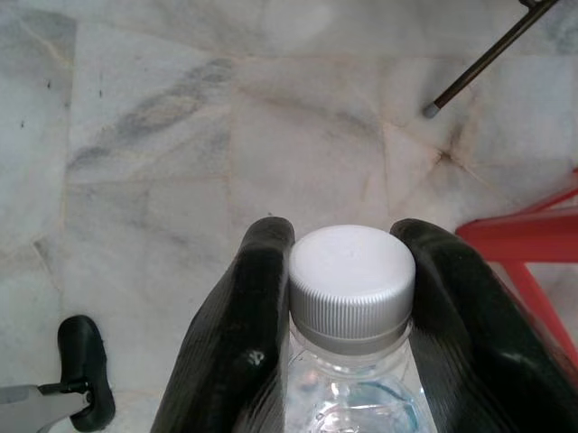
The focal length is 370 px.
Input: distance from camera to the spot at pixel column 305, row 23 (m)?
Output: approximately 0.797 m
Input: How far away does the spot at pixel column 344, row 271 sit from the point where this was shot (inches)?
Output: approximately 3.0 in
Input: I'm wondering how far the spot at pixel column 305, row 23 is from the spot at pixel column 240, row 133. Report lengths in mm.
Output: approximately 293 mm
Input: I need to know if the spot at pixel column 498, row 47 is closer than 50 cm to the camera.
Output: no
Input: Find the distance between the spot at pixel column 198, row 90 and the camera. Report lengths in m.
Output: approximately 0.745 m
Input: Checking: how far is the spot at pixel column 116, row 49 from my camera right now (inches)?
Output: approximately 29.7 in
